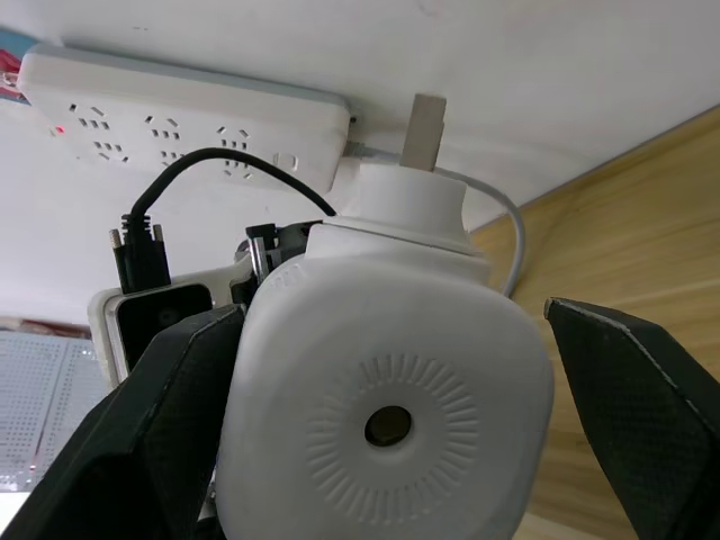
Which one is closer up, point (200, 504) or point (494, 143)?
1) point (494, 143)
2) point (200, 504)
2)

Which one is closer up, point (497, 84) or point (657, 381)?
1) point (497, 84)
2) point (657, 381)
2)

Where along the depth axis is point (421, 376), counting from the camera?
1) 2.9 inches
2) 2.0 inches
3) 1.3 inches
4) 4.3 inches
1)

